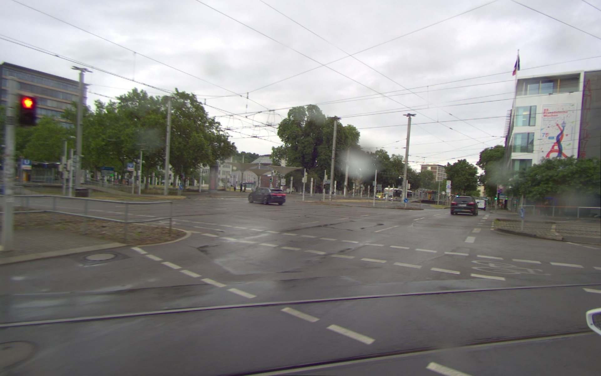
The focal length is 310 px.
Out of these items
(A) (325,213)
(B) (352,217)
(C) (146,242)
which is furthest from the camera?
(A) (325,213)

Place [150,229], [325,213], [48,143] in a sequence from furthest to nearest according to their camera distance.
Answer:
[48,143] > [325,213] > [150,229]

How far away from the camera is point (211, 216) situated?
14.2 m

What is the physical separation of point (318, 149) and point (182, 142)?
4120 cm

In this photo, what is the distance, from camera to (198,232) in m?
9.17

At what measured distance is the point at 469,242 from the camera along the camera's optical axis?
9095mm

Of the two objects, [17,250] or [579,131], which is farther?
[579,131]

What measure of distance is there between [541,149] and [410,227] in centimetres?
3457

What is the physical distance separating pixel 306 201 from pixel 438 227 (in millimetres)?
23679

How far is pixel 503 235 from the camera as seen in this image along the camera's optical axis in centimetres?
1045

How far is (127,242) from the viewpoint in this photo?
281 inches

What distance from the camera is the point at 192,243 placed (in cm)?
763

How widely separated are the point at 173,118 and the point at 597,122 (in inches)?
2044

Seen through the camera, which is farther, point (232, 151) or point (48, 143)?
point (48, 143)

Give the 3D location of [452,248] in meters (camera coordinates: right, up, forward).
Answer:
(3.91, -1.45, 8.04)

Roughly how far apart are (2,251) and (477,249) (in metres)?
10.3

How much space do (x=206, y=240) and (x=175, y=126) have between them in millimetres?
41338

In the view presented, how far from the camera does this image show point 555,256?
7.10 metres

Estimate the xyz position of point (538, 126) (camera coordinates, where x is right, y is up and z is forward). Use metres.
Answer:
(28.18, 7.33, 36.83)

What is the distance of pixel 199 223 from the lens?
1146cm

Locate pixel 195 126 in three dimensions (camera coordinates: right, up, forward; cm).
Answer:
(-1601, 913, 4610)

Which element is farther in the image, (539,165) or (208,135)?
(208,135)

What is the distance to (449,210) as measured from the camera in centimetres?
2402
